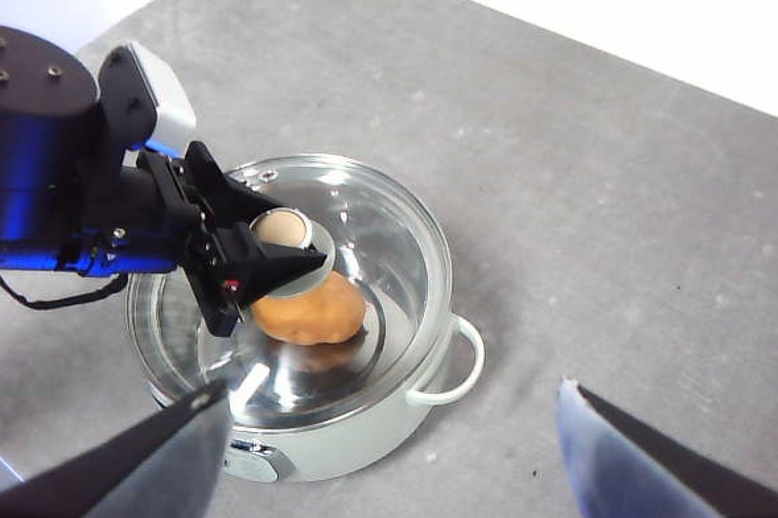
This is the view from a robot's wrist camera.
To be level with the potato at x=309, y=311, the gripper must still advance 30.9 cm.
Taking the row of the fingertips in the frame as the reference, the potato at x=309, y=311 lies above it.
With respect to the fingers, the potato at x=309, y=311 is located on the left.
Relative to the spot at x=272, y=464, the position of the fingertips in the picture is higher.
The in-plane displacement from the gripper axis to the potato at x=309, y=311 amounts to 6.6 cm left and 12.0 cm down.
